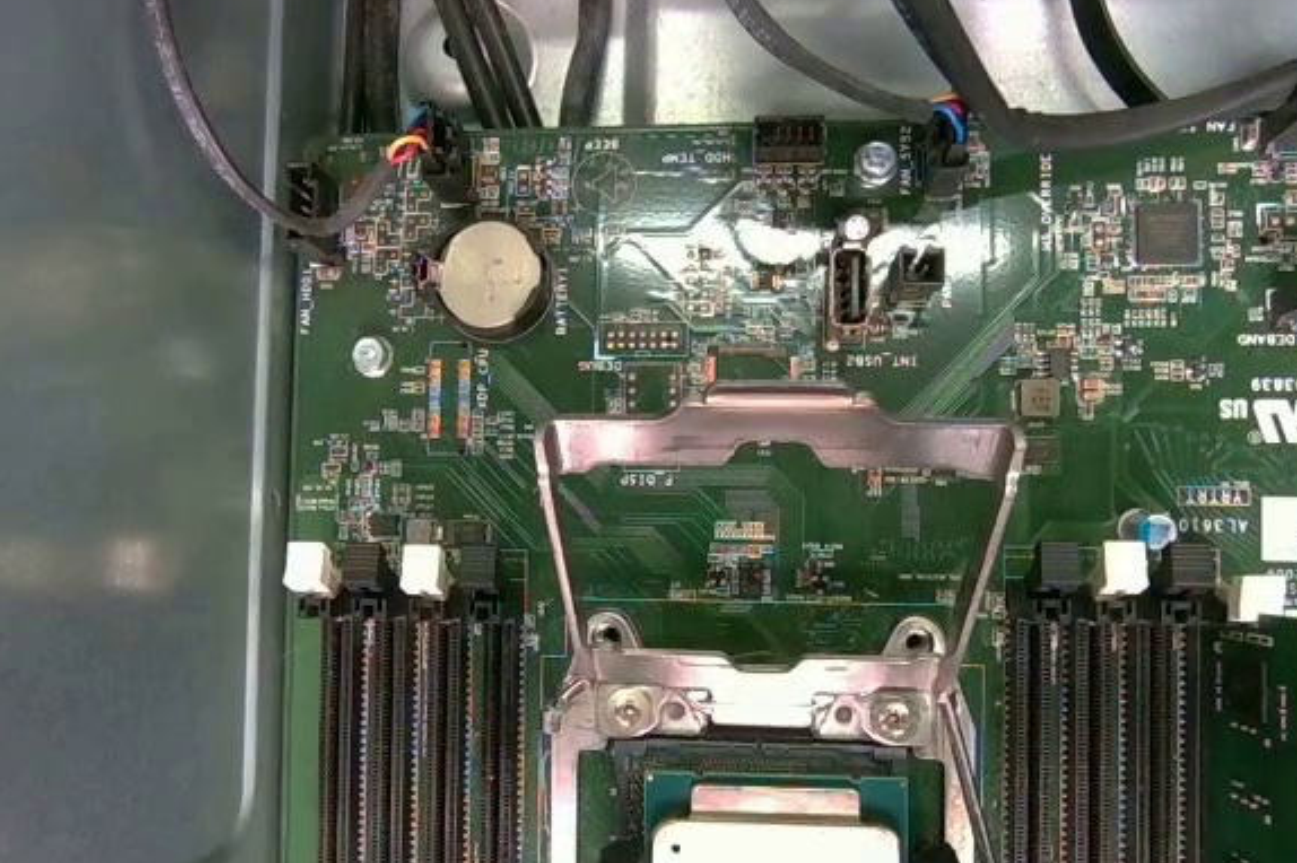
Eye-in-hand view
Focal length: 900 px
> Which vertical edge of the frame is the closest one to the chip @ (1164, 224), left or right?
right
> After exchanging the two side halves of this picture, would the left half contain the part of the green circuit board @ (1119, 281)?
yes
